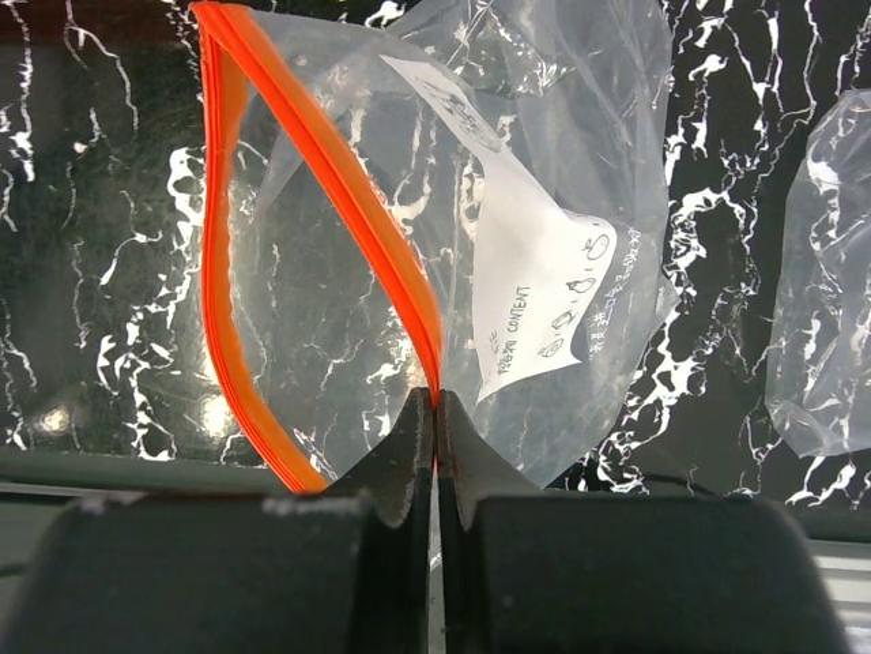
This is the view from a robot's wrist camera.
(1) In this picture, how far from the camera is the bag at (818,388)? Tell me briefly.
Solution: Around 368 mm.
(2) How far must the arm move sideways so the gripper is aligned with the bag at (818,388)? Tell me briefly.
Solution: It comes to 266 mm to the right.
